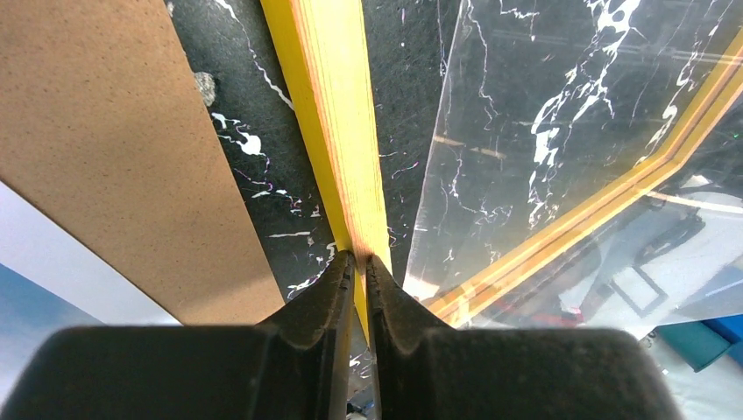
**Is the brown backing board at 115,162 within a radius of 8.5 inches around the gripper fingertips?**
yes

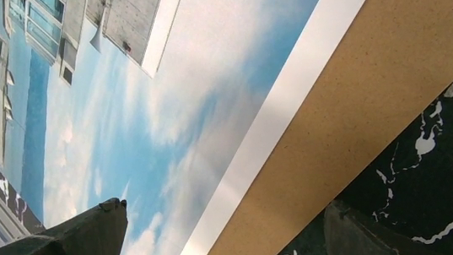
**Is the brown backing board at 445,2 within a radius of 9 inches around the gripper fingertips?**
yes

